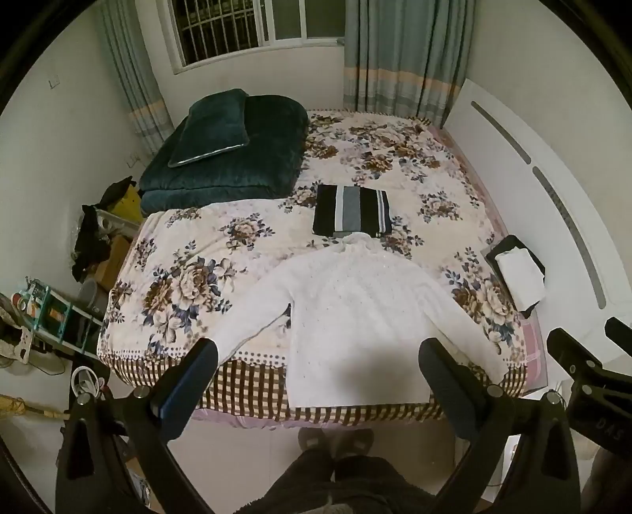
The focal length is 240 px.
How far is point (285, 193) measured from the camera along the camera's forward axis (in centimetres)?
97.7

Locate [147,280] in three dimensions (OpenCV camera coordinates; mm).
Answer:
(-693, 29, 792)

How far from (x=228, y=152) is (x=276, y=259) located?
2.009 feet

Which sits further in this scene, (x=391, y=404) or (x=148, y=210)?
(x=148, y=210)

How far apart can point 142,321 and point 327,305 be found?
26.84 inches

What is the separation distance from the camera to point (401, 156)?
1.154 metres

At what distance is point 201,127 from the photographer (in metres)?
1.013

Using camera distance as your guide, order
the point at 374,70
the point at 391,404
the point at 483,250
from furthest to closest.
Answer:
the point at 374,70 → the point at 483,250 → the point at 391,404

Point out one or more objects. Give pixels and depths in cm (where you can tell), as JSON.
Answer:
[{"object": "floral bed", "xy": [190, 253], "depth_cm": 85.0}, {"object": "white headboard", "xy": [533, 166]}, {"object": "shelf", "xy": [59, 316]}, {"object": "white knit sweater", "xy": [356, 312], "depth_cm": 72.7}, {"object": "pillow", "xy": [215, 126], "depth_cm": 100.5}]

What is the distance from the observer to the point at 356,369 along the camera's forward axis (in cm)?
64.5

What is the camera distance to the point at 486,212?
0.956 meters

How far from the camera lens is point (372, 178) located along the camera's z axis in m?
1.050

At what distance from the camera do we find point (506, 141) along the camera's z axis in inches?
39.24

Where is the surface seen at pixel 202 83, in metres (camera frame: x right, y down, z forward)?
(-1.088, -1.752, 1.523)

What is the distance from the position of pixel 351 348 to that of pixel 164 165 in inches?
48.31

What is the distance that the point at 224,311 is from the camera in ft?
2.394

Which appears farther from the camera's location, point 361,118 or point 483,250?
point 361,118

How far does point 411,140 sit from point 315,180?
0.740 metres
